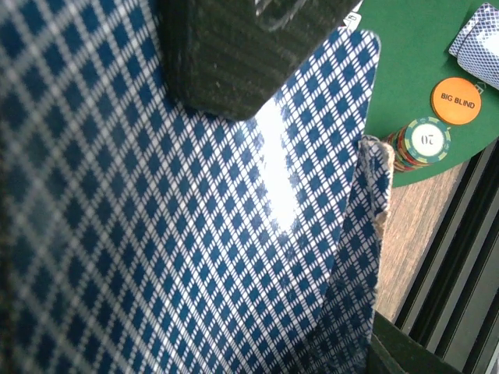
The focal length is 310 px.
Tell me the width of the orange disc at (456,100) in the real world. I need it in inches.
2.0in
